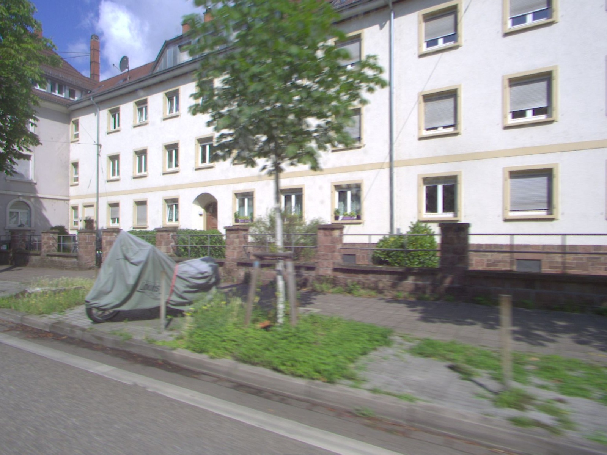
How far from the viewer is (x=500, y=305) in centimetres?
728

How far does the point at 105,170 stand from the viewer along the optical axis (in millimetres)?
24197

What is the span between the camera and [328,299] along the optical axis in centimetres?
819

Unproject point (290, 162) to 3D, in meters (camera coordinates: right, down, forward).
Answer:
(-0.18, -0.85, 5.04)

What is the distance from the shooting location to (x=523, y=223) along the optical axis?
1242 cm

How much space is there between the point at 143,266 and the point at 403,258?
8420 millimetres

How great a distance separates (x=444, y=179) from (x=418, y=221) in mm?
1801

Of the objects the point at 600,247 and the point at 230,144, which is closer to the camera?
the point at 230,144

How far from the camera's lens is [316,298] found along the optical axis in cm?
815

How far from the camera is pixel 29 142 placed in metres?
14.9

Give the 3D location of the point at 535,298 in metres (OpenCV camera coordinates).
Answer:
(4.27, 1.26, 7.00)

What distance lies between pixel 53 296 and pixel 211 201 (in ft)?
42.6

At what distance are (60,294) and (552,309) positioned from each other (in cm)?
955

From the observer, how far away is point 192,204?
20.1 m

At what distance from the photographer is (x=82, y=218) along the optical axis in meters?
25.4

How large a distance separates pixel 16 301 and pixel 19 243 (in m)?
13.2

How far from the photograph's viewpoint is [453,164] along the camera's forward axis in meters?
13.5

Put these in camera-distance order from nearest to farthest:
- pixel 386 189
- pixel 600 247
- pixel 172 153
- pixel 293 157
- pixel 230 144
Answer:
pixel 293 157
pixel 230 144
pixel 600 247
pixel 386 189
pixel 172 153

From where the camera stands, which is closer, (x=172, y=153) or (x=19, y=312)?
(x=19, y=312)

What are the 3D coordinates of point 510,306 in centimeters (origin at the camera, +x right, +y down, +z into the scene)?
(390, 144, 714)

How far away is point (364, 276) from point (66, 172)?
84.2 ft

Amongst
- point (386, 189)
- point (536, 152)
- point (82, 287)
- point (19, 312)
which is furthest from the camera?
point (386, 189)

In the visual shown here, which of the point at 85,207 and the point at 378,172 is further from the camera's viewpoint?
the point at 85,207
